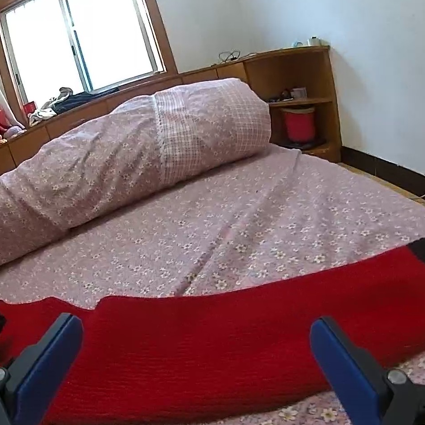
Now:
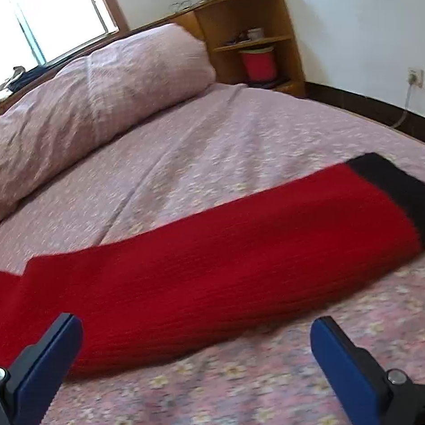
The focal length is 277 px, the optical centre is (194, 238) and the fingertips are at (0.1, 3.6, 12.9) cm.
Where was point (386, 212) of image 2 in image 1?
out of view
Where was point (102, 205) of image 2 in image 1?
[176, 254]
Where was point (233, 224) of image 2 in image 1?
[317, 293]
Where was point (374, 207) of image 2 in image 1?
out of view
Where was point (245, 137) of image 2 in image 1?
[319, 210]
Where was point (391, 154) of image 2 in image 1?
out of view
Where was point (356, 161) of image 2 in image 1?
[414, 245]
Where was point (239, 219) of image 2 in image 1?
[321, 289]
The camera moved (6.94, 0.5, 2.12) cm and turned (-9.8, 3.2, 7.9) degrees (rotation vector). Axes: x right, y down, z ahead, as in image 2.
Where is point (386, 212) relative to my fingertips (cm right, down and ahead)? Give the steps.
Match in image 1: out of view, so can't triangulate
Depth by eye ≈ 14.4 cm
Right of the camera ≈ 12.2 cm
Down from the camera ≈ -1.7 cm
From the fingertips = (right, down, depth) - fingertips = (12.2, -1.7, 14.4) - (0.1, 3.6, 12.9) = (12.1, -5.3, 1.5) cm
Between the fingers? no
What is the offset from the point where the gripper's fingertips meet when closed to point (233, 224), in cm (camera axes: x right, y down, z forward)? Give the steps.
Match in image 1: (317, 293)
Lens distortion: too large to triangulate
Depth by eye ≈ 19.6 cm
Right of the camera = (x - centre x) × depth / focal length = (233 - 194) × 19.6 / 277 = 2.8 cm
Down from the camera = (y - centre y) × depth / focal length = (224 - 238) × 19.6 / 277 = -1.0 cm
From the fingertips = (right, down, depth) - fingertips = (2.8, -1.0, 19.6) - (0.1, 3.6, 12.9) = (2.7, -4.6, 6.7) cm
Between the fingers? no
